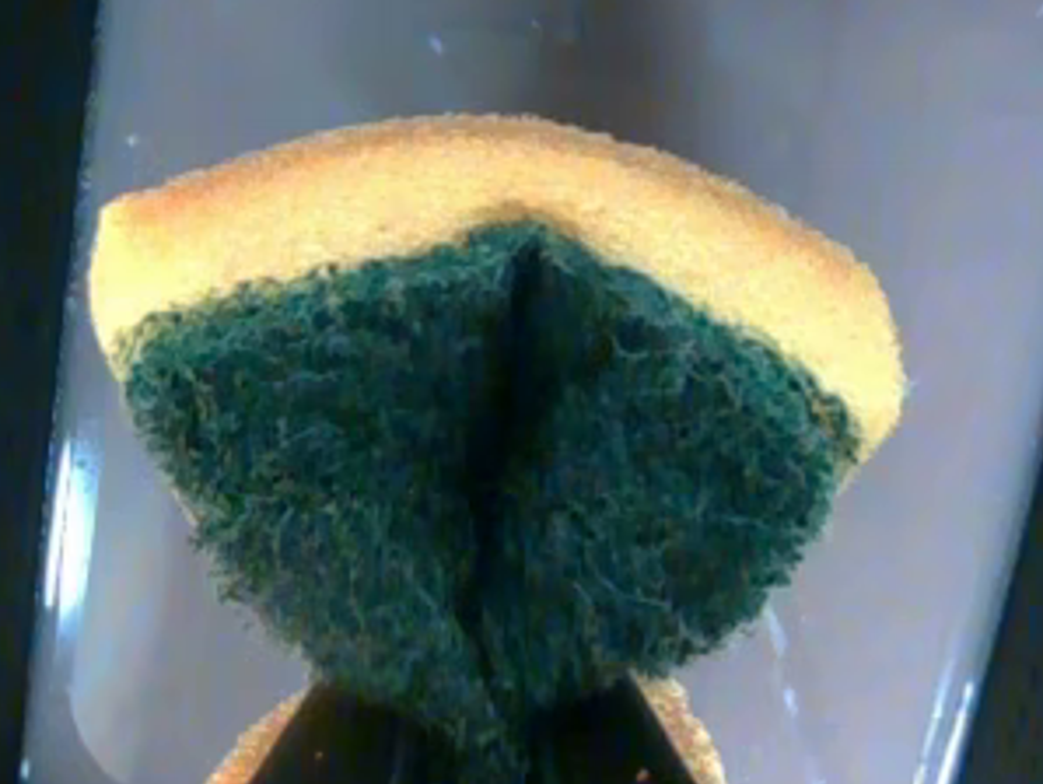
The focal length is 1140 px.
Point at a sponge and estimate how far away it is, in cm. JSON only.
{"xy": [512, 369], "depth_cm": 7.6}
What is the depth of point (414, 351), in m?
0.07
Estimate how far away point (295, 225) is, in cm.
7.5
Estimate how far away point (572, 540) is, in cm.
7.4
